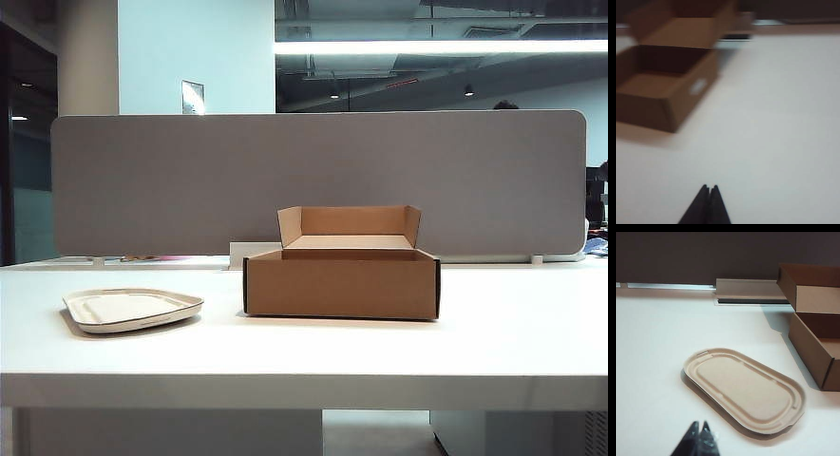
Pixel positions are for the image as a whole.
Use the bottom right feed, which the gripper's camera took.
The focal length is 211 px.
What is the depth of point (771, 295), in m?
0.764
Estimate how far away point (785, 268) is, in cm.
60.6
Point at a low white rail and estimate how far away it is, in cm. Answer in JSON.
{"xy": [749, 290], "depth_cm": 74.8}
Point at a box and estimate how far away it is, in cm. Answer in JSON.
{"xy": [829, 341], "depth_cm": 48.6}
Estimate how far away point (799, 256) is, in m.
0.725
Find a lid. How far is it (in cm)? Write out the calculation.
Location: (744, 390)
Endpoints: (685, 362), (799, 419)
Size in the image = sqrt((799 - 685)^2 + (419 - 362)^2) = 127 px
Actual size: about 19.6 cm
Distance from the camera = focal length * actual size / size in the image = 211 * 19.6 / 127 = 32.6 cm
